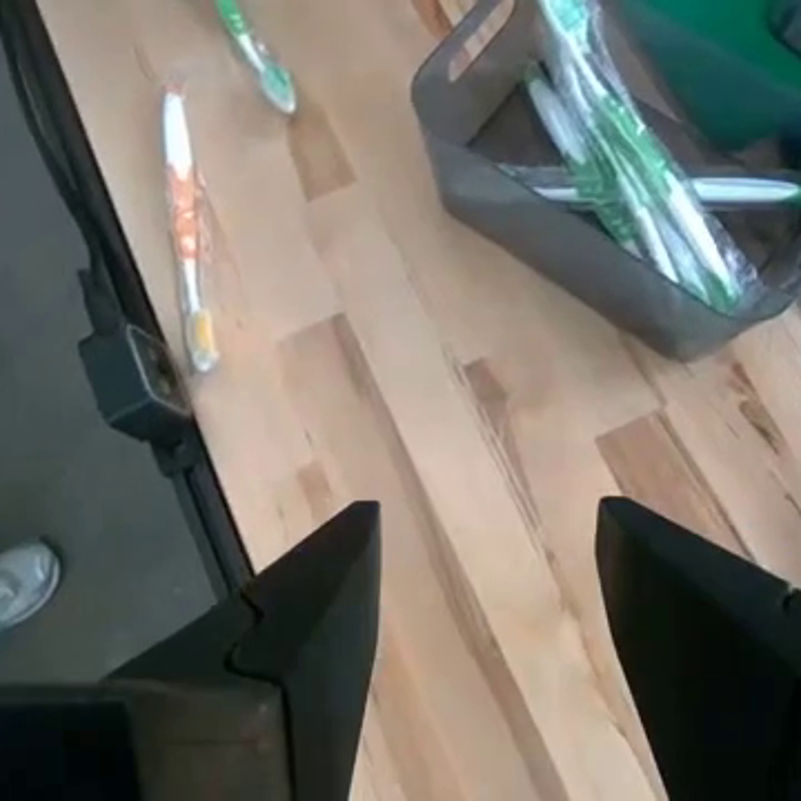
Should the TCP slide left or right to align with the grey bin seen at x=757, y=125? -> right
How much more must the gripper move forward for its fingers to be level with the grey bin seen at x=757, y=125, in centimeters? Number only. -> 31.7
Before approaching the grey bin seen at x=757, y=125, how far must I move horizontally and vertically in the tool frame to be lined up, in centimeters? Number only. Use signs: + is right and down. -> [16.3, -5.8]
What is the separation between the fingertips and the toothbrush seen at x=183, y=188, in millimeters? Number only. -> 364
